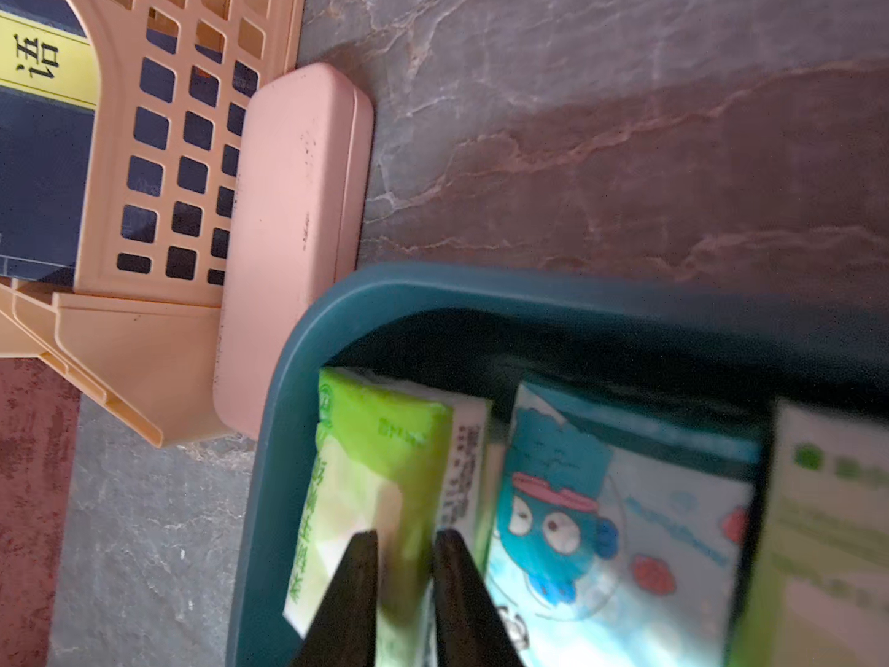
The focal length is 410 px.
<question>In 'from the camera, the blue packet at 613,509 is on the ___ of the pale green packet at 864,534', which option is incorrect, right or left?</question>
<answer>Right</answer>
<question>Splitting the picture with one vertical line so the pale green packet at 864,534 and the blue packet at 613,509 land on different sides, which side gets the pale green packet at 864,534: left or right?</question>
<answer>Right</answer>
